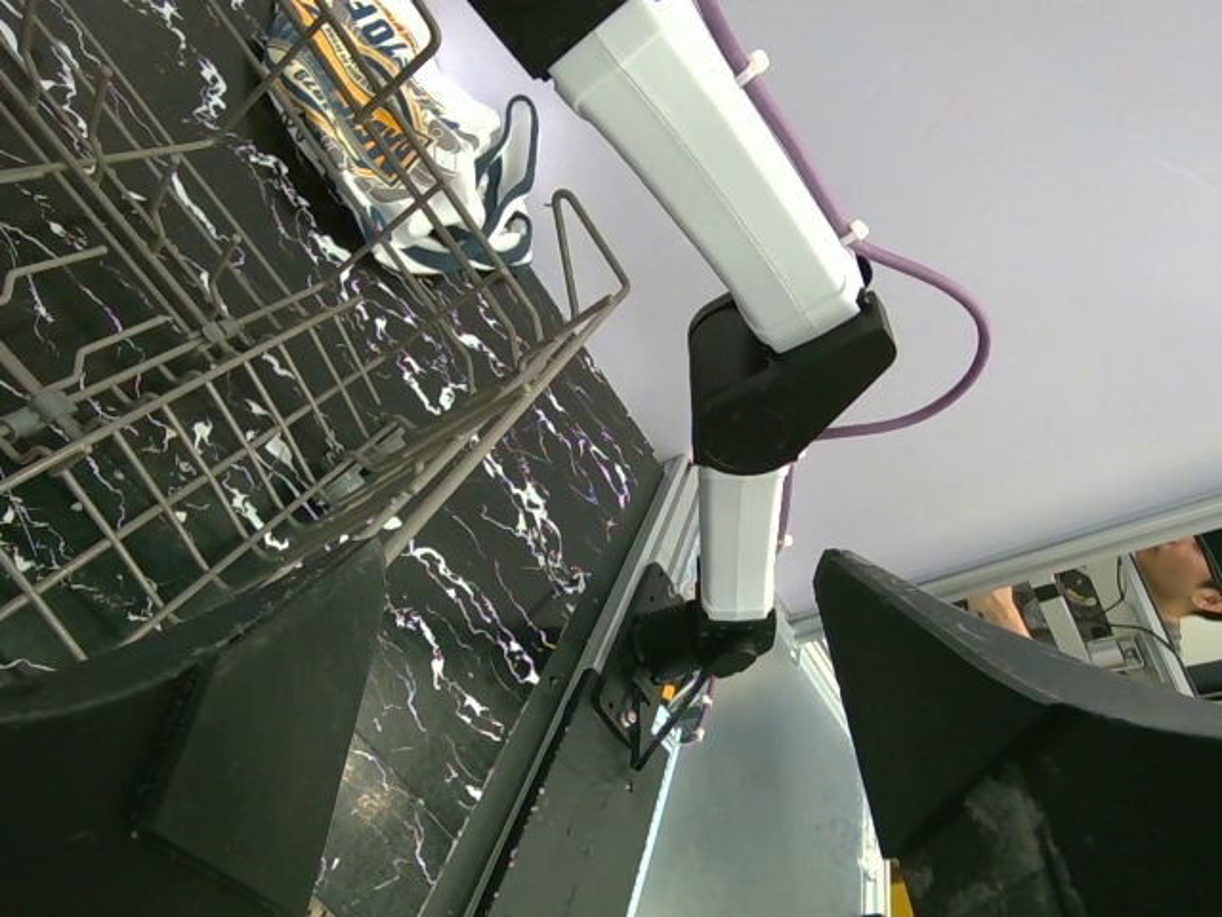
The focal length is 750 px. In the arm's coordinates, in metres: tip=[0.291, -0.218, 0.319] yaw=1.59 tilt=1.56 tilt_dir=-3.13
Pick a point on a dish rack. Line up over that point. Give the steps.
Dish rack: pixel (312, 434)
Going straight down, the gripper lands at: (17, 818)
Offset right in the picture ≈ 0.061 m
Offset up in the picture ≈ 0.252 m
Picture right, in the arm's axes = (cos(yaw), sin(yaw)) = (cos(1.59), sin(1.59)) = (-0.019, 1.000)
Picture up, in the arm's axes = (-sin(yaw), cos(yaw)) = (-1.000, -0.019)
Move = offset right × picture right + offset up × picture up = 0.061 × (-0.019, 1.000) + 0.252 × (-1.000, -0.019) = (-0.253, 0.056) m
Target = tip + move = (0.291, -0.218) + (-0.253, 0.056) = (0.038, -0.162) m
Length of the move = √((-0.253)² + 0.056²) = 0.259 m
Lined up to begin with (within 0.02 m)? 0.259 ≥ 0.02, so no
